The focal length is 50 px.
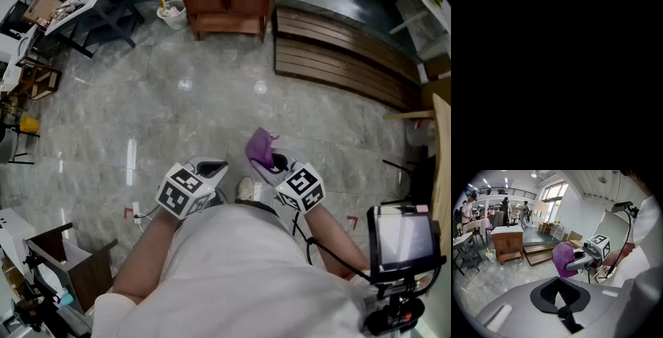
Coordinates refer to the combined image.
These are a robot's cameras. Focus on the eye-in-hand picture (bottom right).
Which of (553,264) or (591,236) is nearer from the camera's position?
(553,264)

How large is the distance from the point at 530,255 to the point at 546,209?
12.014ft

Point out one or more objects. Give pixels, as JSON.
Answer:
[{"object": "cabinet", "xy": [507, 243]}]

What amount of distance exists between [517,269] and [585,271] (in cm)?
232.4

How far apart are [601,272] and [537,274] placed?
7.935 ft

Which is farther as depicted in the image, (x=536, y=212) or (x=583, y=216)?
(x=536, y=212)

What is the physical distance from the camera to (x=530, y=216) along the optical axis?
2773mm

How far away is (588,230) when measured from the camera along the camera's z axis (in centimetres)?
185.5

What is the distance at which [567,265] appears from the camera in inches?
6.00

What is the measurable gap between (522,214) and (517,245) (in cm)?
248.1

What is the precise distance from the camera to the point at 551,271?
1356 mm

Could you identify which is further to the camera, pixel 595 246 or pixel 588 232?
pixel 588 232

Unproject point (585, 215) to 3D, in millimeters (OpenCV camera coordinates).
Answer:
(1235, -1704, 1735)

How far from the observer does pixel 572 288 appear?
66 mm

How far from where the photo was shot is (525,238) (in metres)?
1.599

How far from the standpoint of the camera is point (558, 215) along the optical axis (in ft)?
8.647

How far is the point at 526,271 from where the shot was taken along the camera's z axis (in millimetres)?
1067

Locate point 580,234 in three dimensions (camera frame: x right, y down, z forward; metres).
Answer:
(1.044, -0.884, 2.132)
